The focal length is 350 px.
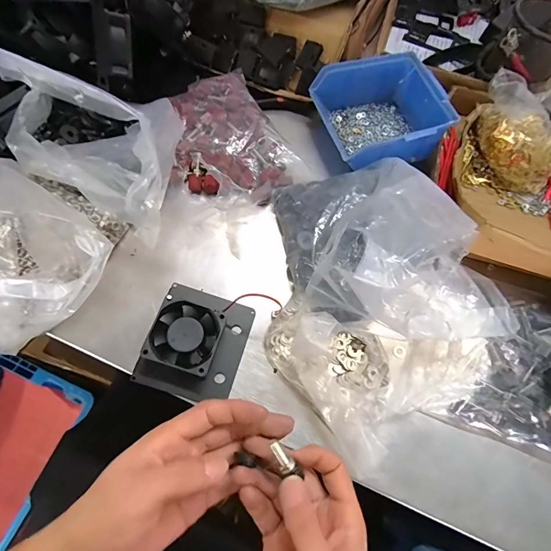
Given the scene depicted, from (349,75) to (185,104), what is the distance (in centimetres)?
20.2

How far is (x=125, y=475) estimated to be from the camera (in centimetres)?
22.0

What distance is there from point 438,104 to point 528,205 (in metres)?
0.155

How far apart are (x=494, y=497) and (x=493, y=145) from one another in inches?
13.91

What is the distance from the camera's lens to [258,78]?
45.7cm

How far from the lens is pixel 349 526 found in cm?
24.1

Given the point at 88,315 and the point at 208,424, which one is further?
the point at 88,315

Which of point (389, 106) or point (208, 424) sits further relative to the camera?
point (389, 106)

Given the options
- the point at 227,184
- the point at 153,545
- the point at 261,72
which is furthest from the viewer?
the point at 261,72

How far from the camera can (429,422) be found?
31.9 centimetres

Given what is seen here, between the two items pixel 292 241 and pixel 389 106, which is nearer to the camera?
pixel 292 241

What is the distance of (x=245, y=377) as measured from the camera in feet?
1.081

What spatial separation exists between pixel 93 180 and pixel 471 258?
39.5cm

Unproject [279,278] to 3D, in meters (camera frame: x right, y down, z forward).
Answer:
(0.004, 0.003, 0.391)

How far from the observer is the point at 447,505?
0.290m

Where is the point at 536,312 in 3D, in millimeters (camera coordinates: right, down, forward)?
(261, 38, 351)

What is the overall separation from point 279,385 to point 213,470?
0.358ft

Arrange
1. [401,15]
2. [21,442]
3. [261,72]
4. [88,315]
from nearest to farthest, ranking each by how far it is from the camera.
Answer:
[88,315], [261,72], [401,15], [21,442]

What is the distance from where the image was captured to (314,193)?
36.8 centimetres

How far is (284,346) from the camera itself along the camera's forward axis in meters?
0.335

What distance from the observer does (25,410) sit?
100.9 cm

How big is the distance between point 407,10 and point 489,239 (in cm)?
44.9

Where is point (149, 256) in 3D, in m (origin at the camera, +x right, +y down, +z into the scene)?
(-0.138, -0.021, 0.383)
